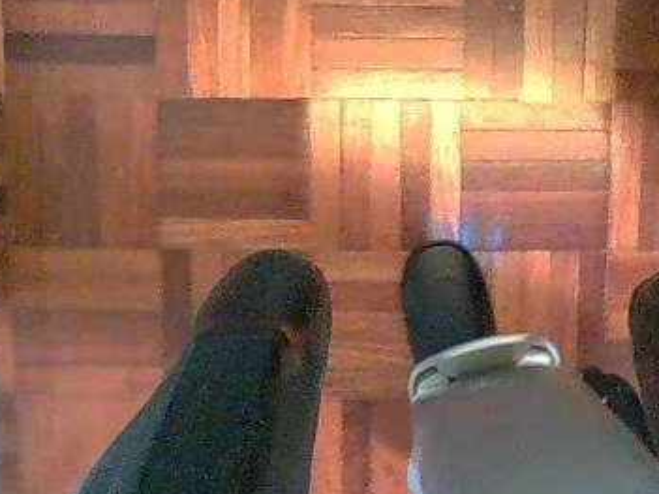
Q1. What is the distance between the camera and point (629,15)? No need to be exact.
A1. ~0.62 metres

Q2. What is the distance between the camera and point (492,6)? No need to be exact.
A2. ~0.63 metres

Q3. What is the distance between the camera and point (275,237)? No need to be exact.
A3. ~0.65 metres

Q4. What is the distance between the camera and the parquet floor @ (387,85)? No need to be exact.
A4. ~0.64 metres

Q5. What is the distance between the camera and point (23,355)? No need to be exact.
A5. ~0.68 metres

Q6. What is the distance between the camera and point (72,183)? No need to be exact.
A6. ~0.67 metres

